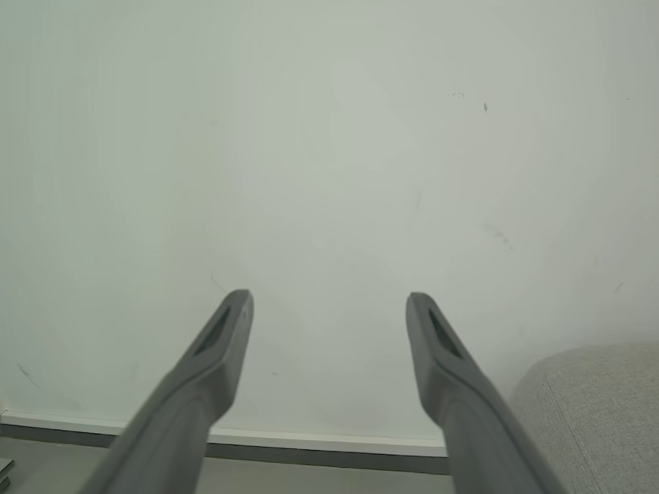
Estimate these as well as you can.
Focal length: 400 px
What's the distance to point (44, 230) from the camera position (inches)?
26.0 in
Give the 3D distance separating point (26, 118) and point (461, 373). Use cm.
76.0 cm
